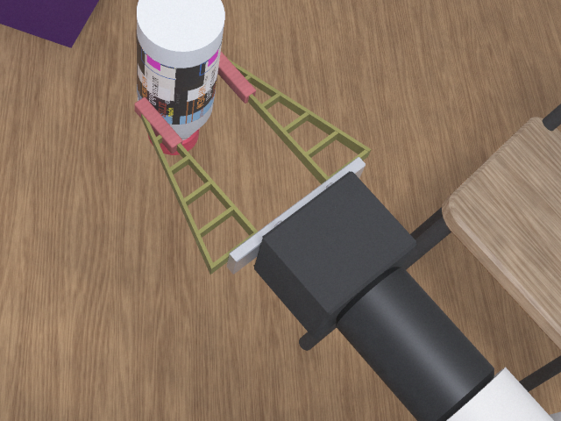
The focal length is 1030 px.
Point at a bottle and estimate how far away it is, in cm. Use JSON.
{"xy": [180, 61], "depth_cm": 49.2}
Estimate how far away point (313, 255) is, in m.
0.49
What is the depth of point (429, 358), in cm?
48.2
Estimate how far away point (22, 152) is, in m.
1.80
